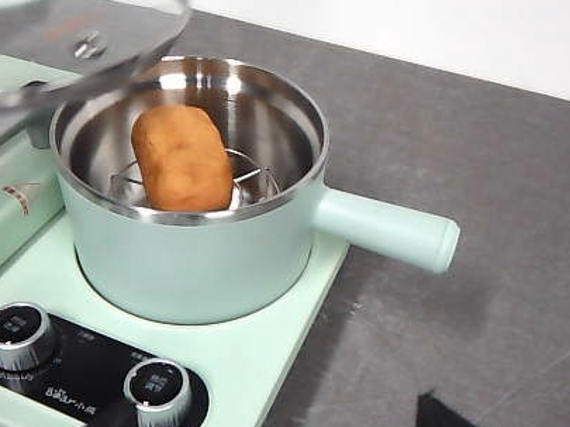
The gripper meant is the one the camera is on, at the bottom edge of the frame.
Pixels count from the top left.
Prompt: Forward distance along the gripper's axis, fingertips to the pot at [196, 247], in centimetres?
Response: Around 21.1cm to go.

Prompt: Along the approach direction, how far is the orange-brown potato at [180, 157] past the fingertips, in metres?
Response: Roughly 0.252m ahead of the tips.

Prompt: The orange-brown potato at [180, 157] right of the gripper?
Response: no

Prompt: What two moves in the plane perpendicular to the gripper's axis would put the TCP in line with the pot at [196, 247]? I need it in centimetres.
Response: Shift 4.3cm left and 4.0cm down.

